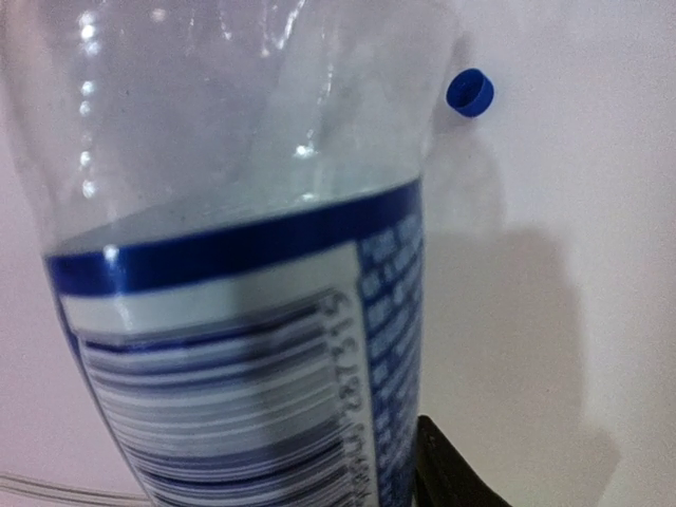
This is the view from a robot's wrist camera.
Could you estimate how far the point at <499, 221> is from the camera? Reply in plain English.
In this image, the depth of the point at <499, 221> is roughly 6.8 inches.

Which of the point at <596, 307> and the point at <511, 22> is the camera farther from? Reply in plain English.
Of the two, the point at <596, 307> and the point at <511, 22>, the farther is the point at <511, 22>.

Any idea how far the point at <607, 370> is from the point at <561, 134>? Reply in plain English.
The estimated distance from the point at <561, 134> to the point at <607, 370> is 4.4 inches.

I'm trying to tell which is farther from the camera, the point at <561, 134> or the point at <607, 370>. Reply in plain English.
Comparing how far the point at <561, 134> and the point at <607, 370> are from the camera, the farther is the point at <561, 134>.

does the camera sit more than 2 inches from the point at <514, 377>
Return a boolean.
true

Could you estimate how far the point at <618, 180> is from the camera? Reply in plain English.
In this image, the depth of the point at <618, 180> is roughly 4.8 inches.

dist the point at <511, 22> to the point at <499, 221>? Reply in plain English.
The real-world distance between the point at <511, 22> and the point at <499, 221> is approximately 5.6 inches.

